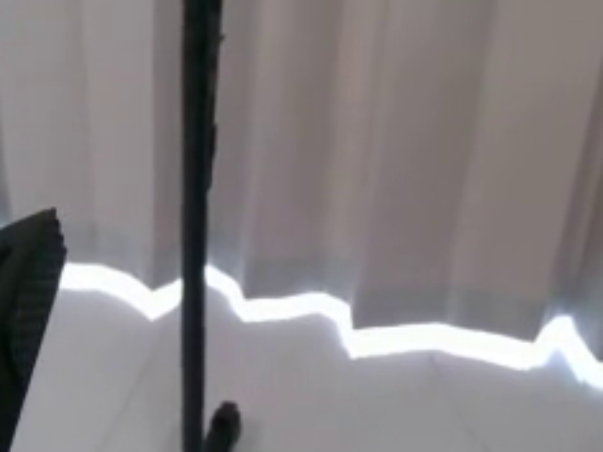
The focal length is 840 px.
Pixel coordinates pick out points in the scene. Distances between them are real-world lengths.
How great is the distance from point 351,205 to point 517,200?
0.263 meters

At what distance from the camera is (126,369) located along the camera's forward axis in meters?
1.259

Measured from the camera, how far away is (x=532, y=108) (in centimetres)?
122.9

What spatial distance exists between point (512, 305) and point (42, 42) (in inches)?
34.11

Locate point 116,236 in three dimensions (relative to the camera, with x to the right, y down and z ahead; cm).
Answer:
(-31.6, 1.9, 142.9)

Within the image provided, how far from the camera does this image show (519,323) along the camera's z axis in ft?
4.556

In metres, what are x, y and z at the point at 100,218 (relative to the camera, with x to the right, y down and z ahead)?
(-0.342, -0.012, 1.430)

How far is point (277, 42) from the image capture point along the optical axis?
4.127ft

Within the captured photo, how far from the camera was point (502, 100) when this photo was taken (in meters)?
1.235

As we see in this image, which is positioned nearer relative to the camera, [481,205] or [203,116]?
[203,116]

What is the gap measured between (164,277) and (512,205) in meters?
0.587

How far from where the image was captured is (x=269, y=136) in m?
1.329

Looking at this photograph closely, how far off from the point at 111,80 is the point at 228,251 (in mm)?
350

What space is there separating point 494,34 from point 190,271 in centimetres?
65.2

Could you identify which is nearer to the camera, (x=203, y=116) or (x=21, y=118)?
(x=203, y=116)

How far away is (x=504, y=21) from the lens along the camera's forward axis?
118.2 centimetres

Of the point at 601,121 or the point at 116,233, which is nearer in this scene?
the point at 601,121

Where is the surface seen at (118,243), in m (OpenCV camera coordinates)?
(-0.312, 0.032, 1.430)

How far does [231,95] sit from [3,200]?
0.463m

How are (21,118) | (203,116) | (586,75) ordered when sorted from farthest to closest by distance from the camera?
(21,118) → (586,75) → (203,116)

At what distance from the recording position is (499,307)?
54.61 inches

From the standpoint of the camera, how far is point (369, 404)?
1233 mm

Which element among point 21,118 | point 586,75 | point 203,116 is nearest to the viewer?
point 203,116
